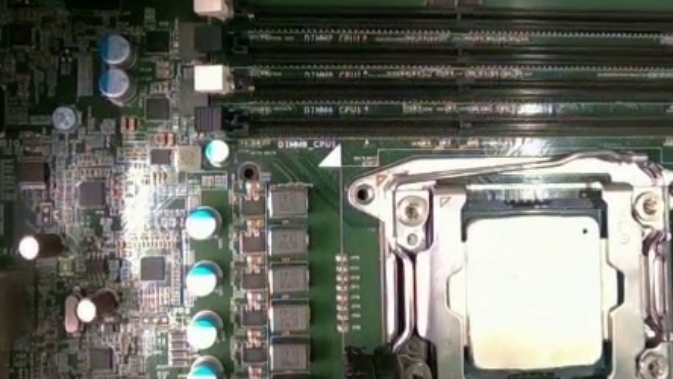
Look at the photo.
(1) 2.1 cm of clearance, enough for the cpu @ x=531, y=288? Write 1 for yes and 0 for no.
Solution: 0
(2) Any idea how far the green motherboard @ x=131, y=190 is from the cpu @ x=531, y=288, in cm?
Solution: Best guess: 11.5 cm.
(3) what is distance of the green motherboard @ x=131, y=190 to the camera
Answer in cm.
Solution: Maybe 16.8 cm.
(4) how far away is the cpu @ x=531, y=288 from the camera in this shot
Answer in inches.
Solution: Looks like 6.6 in.
